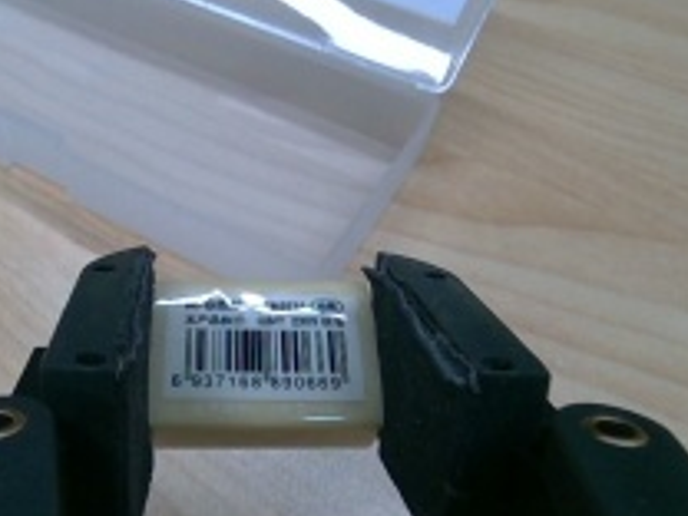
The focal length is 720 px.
- distance from camera to pixel (477, 81): 242 mm
- Distance (pixel (8, 388), pixel (679, 216)): 179 mm
- pixel (477, 81) → pixel (289, 507) length: 154 mm
- pixel (167, 305) z distance from camera: 96 mm
- estimated depth of pixel (679, 216): 214 mm
- pixel (289, 507) z-depth: 142 mm
- farther one between pixel (8, 388) and pixel (223, 176): Pixel (223, 176)
- measured distance pixel (223, 176) to pixel (167, 305): 106 mm
